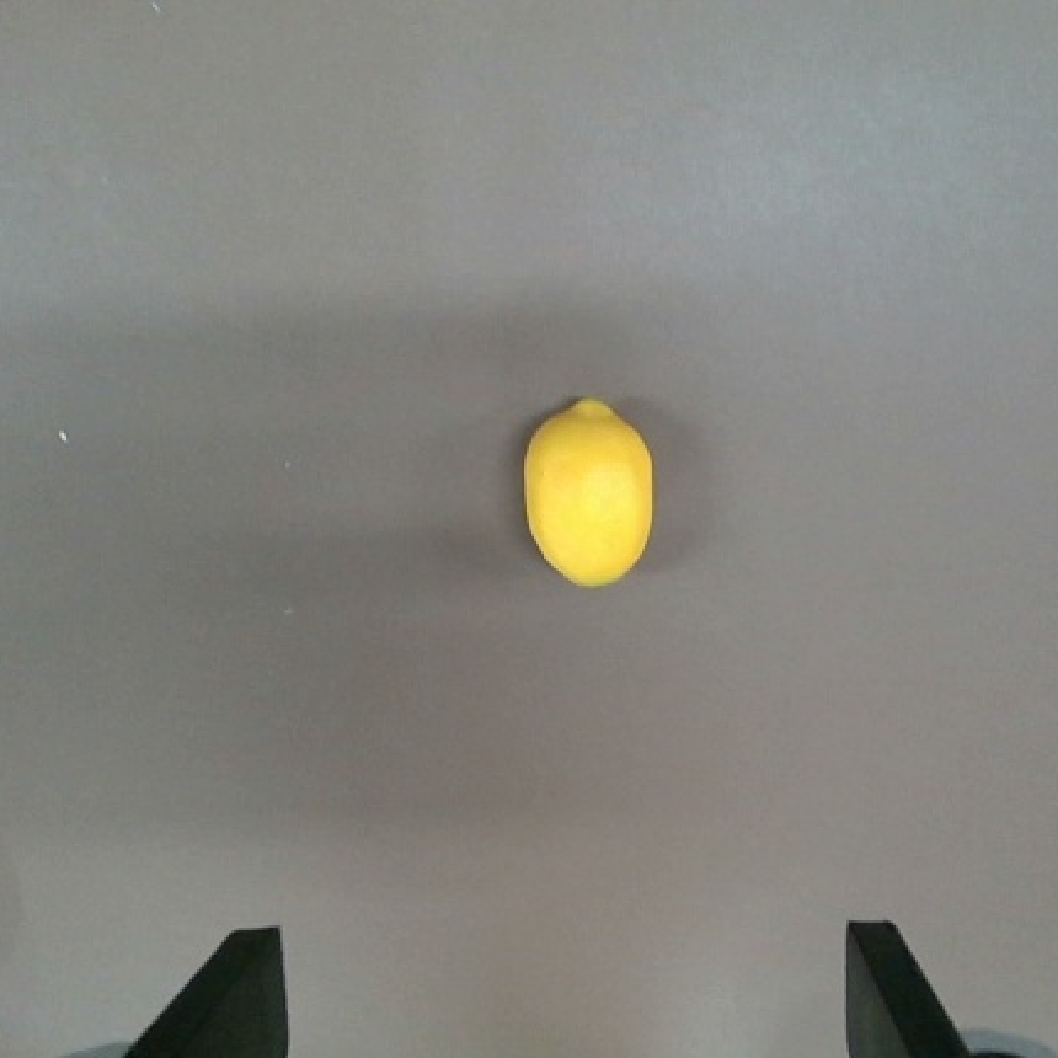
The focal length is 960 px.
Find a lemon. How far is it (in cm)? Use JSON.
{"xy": [586, 461], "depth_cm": 44.5}
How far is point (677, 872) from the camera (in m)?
0.584
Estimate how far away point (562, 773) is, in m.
0.561
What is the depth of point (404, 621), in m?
0.530
